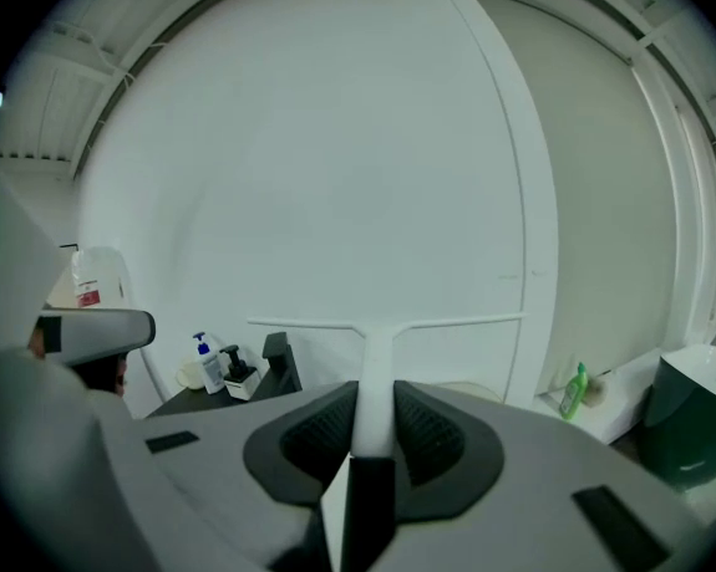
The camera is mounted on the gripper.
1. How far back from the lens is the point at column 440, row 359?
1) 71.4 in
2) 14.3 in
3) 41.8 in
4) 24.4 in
2) 14.3 in
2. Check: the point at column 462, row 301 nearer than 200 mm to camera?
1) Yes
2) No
2) No
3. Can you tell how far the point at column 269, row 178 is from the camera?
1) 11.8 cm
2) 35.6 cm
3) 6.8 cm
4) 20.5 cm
2) 35.6 cm
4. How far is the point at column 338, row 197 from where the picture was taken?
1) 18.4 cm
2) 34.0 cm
2) 34.0 cm
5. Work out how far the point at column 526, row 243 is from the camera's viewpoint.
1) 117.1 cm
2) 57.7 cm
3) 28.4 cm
3) 28.4 cm
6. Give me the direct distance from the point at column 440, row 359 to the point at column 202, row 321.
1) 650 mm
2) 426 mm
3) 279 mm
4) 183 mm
1) 650 mm
